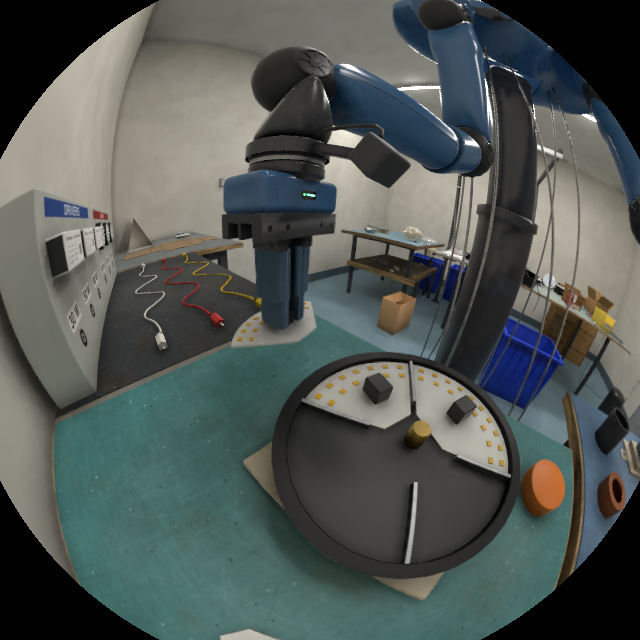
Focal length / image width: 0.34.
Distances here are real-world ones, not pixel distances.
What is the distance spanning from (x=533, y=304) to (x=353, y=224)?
128.21 inches

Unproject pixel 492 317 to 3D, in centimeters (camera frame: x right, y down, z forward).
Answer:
(45.9, -0.7, 44.6)

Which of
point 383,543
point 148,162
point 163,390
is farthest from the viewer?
point 148,162

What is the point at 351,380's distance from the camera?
0.550 ft

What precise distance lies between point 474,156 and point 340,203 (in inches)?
112.47

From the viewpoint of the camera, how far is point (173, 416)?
15.7cm

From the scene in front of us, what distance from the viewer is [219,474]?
4.77 inches

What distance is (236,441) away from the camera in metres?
0.15

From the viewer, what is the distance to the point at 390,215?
3.59 m

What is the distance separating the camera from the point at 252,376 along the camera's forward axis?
0.22m

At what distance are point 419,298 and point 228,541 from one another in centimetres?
302.2

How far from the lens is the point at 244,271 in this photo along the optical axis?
2098 mm

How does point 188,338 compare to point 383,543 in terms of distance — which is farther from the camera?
point 188,338

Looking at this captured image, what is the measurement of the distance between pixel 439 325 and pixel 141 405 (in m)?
2.42

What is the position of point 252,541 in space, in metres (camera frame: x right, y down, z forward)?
(-0.043, 0.142, 0.081)

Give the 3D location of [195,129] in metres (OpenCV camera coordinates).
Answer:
(-1.030, -1.577, 1.068)

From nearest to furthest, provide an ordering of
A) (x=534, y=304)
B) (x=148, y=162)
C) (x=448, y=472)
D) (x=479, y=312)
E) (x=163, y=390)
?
(x=448, y=472) < (x=163, y=390) < (x=479, y=312) < (x=148, y=162) < (x=534, y=304)

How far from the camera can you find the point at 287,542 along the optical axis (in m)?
0.08

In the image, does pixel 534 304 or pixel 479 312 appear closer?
pixel 479 312

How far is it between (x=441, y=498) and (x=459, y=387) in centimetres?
10.4

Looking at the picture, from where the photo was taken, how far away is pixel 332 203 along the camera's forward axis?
0.18m

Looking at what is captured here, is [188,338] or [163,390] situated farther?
[188,338]

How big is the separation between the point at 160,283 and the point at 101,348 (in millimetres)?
283
